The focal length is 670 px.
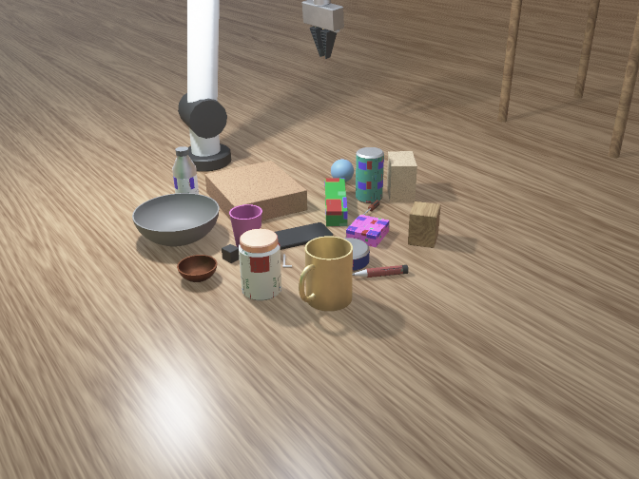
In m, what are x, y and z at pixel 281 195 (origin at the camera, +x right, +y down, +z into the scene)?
(-0.087, -0.103, 1.544)

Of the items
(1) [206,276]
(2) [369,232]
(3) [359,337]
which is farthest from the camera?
(2) [369,232]

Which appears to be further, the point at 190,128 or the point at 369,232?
the point at 190,128

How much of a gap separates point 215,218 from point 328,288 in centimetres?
35.9

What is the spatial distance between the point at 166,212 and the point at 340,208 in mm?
402

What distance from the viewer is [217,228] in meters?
1.52

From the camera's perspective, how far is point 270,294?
4.101 feet

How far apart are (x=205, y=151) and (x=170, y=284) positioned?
59.6cm

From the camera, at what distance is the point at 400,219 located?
154.6 centimetres

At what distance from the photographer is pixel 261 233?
1243 mm

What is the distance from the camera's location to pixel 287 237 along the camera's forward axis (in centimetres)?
145.9

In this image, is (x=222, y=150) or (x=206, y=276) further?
(x=222, y=150)

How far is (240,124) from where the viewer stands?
2.14 meters

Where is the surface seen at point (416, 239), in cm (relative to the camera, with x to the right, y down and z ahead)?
(20.6, -0.1, 142.6)

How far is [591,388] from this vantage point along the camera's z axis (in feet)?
3.43

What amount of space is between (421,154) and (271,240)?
80.8 cm

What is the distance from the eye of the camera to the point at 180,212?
5.041ft
